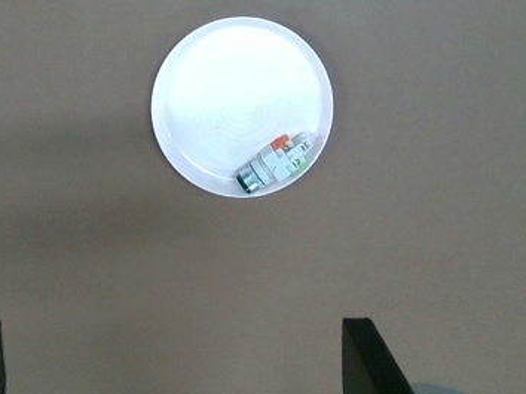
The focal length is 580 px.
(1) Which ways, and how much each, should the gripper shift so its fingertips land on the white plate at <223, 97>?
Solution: 2.8 cm to the right, then 3.4 cm up, then 44.0 cm forward
